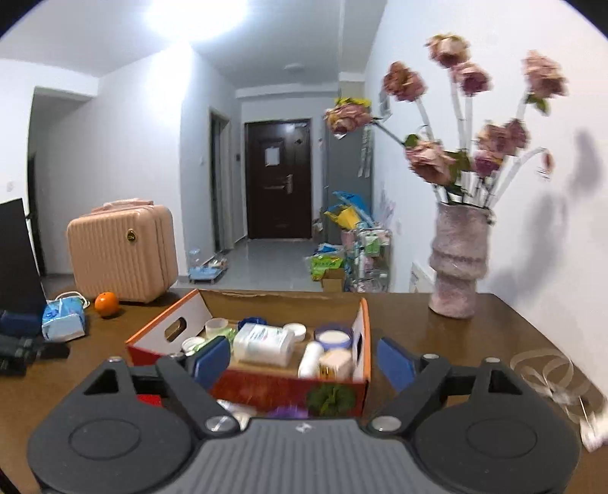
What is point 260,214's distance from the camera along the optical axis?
16.147 feet

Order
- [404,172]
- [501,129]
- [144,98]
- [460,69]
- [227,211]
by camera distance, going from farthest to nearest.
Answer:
[227,211], [144,98], [404,172], [501,129], [460,69]

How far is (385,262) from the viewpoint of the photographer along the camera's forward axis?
2.168 meters

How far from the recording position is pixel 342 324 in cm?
51.0

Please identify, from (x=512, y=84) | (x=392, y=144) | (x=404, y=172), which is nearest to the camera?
(x=512, y=84)

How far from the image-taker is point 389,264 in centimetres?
215.4

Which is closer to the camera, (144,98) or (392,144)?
(392,144)

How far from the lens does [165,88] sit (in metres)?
2.293

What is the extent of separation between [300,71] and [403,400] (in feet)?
14.646

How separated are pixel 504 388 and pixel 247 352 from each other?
375 millimetres

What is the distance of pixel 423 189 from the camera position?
136.0cm

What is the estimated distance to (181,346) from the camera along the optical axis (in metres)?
0.447

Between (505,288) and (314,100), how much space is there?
468.9 centimetres

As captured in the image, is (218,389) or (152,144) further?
(152,144)

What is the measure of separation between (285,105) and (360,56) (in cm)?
204.2

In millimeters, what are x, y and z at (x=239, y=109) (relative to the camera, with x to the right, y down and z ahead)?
(-1144, -2887, 4302)

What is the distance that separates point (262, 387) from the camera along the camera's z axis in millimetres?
306

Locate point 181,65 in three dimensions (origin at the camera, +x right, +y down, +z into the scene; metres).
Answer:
(-1.324, -2.225, 2.211)

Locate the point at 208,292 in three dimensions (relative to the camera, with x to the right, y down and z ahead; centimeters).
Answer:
(-19.2, 3.9, 54.4)

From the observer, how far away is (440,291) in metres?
0.566

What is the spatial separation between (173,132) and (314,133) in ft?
8.745

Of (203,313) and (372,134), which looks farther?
(372,134)

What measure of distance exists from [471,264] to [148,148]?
313.5 centimetres
